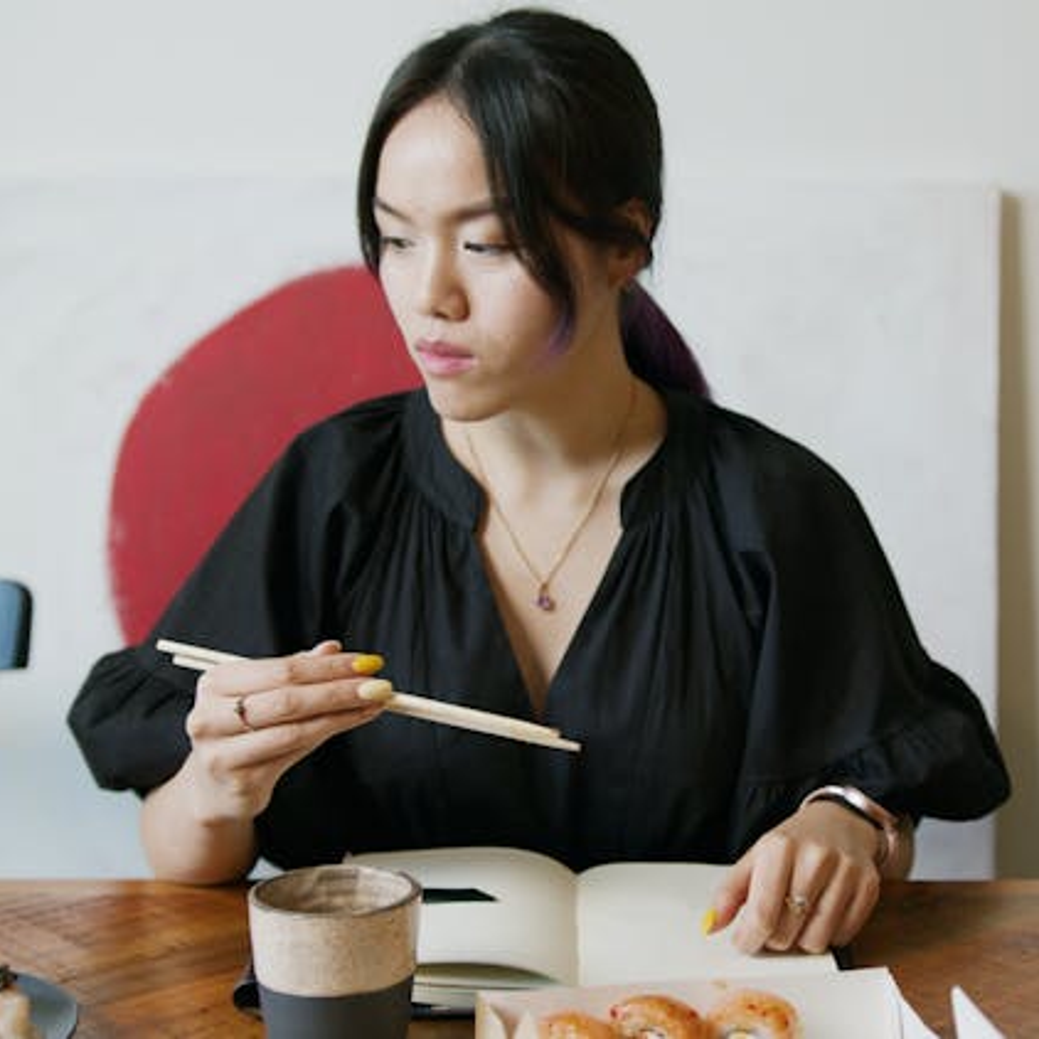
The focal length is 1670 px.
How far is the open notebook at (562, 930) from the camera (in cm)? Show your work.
Edge pixels: (417, 961), (836, 961)
Physical span ≈ 26.9 cm
Apparent span = 836 - 417 = 419 px
Distance from the camera = focal length × physical span / apparent span = 1670 × 26.9 / 419 = 107.2 cm
